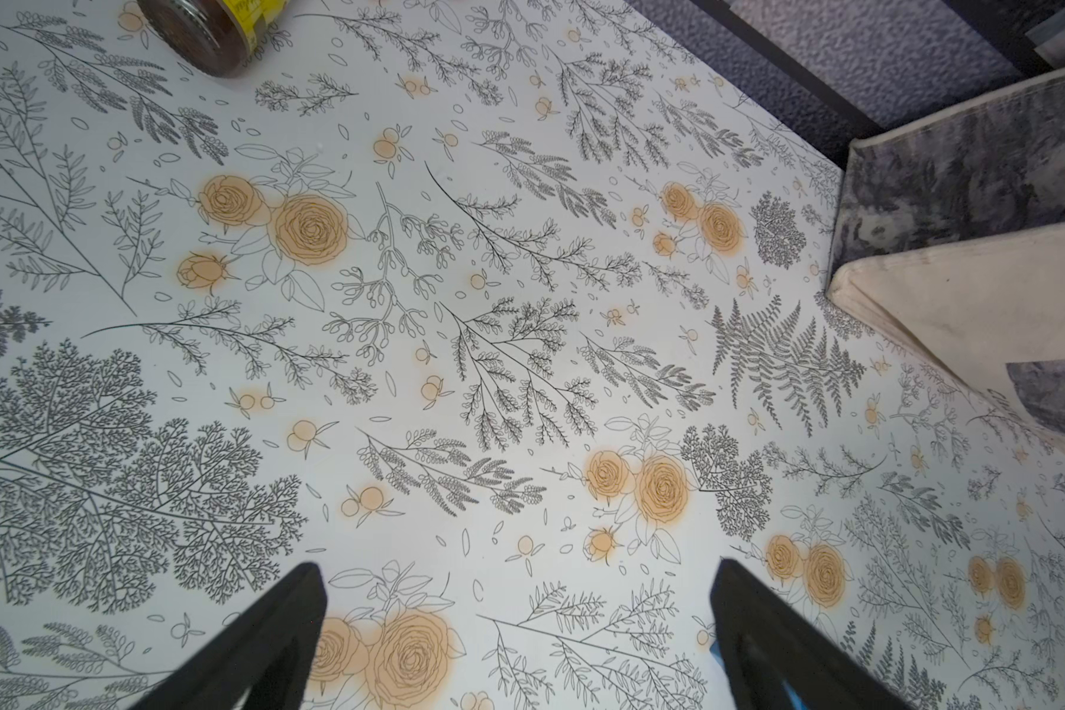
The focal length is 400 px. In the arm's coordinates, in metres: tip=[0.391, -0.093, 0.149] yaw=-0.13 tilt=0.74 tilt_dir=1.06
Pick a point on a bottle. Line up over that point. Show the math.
Bottle: pixel (215, 31)
Spot straight below the gripper: (433, 501)
Offset right in the image ≈ -0.118 m
Offset up in the image ≈ 0.213 m
Image right, in the arm's axes = (cos(yaw), sin(yaw)) = (cos(-0.13), sin(-0.13)) = (0.992, -0.130)
Image up, in the arm's axes = (-sin(yaw), cos(yaw)) = (0.130, 0.992)
Move = offset right × image right + offset up × image up = -0.118 × (0.992, -0.130) + 0.213 × (0.130, 0.992) = (-0.089, 0.227) m
Target = tip + move = (0.391, -0.093) + (-0.089, 0.227) = (0.302, 0.134) m
Distance to move = √((-0.089)² + 0.227²) = 0.244 m
Lined up already (within 0.02 m)? 0.244 ≥ 0.02, so no
